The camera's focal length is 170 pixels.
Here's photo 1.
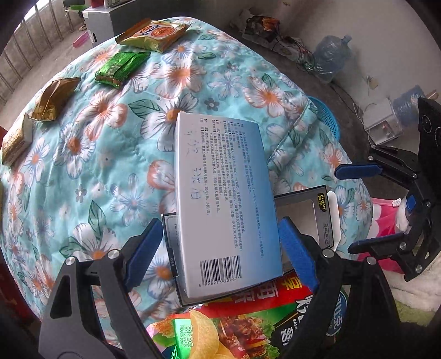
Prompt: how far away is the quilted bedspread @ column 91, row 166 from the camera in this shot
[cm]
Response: about 13.7 cm

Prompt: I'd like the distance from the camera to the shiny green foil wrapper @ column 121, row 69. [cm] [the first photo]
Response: about 15.6 cm

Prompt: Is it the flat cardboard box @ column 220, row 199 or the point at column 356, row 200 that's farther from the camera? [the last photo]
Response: the point at column 356, row 200

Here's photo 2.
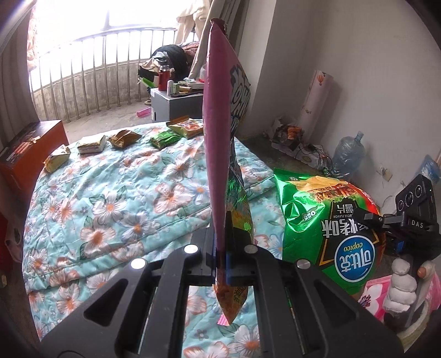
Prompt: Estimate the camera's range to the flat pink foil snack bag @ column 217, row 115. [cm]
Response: about 5.3 cm

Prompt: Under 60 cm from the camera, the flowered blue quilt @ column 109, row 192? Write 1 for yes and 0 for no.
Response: 1

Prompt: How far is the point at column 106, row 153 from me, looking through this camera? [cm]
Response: about 33.9 cm

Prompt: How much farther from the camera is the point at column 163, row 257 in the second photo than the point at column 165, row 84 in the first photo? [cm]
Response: 4.4 cm

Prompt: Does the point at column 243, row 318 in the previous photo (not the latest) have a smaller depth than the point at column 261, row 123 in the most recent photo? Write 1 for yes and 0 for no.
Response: 1

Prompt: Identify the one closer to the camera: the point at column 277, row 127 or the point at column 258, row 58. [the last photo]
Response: the point at column 258, row 58

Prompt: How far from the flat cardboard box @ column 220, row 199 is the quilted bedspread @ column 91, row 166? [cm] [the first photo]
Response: about 13.9 cm

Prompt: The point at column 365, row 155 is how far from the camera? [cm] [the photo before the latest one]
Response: about 99.3 cm

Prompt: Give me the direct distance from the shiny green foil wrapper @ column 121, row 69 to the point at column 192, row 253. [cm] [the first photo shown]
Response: about 22.2 cm

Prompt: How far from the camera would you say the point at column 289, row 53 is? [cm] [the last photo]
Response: about 108.4 cm

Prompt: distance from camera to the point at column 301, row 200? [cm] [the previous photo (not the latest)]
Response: about 16.9 cm

